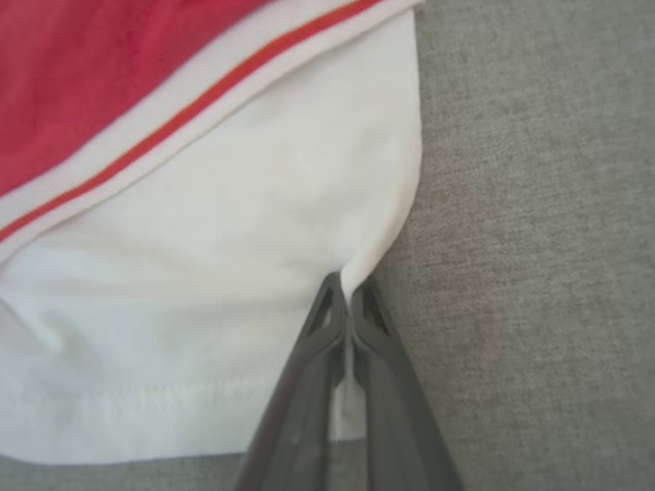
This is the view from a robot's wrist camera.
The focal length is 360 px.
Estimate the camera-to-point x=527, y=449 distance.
7.8 centimeters
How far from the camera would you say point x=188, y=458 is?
9.9 centimeters
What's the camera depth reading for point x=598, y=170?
8.7 centimeters
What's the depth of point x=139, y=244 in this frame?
10.6 centimeters
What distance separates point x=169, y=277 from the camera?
10.2 centimeters
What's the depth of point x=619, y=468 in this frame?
7.2 centimeters
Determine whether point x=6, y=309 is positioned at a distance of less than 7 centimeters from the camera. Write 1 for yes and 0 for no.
0
